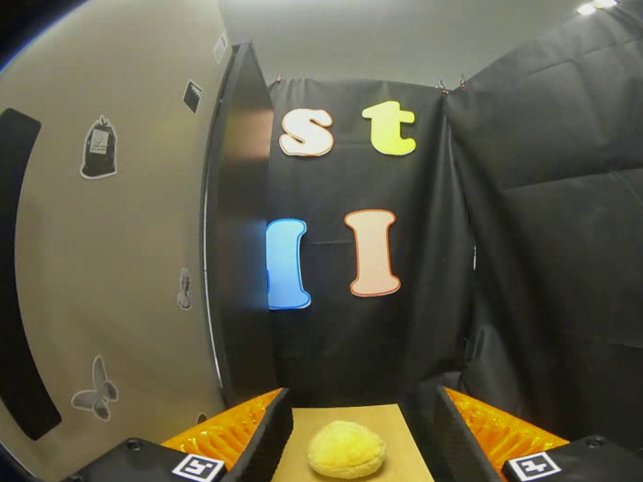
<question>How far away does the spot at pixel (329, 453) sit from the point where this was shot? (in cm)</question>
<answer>Around 36.8 cm.</answer>
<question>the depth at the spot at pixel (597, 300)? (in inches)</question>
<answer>Around 13.0 in.</answer>
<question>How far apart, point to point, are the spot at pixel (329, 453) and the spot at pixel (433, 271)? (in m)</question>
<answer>Around 0.607 m.</answer>
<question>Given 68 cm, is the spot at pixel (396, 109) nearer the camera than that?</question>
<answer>No.</answer>
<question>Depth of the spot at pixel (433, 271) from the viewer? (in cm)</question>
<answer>Around 78.9 cm.</answer>
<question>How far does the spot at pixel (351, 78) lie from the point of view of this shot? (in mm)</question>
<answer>Around 925 mm.</answer>
